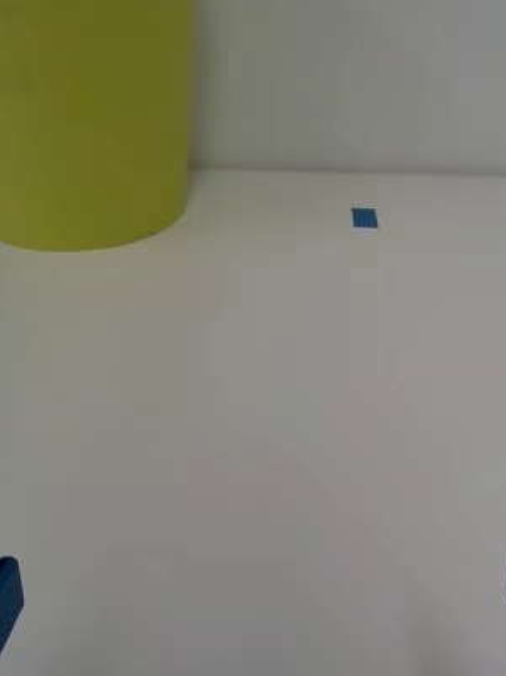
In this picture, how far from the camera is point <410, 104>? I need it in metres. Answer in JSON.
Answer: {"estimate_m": 0.582}
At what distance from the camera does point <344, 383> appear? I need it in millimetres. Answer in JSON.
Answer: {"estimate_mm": 341}
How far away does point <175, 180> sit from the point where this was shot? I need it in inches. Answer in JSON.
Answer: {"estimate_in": 19.5}
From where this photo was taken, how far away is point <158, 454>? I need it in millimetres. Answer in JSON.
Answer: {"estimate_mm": 294}
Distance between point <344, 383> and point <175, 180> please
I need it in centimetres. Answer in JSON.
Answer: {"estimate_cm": 23.2}
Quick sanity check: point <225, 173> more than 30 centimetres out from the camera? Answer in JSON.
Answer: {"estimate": true}
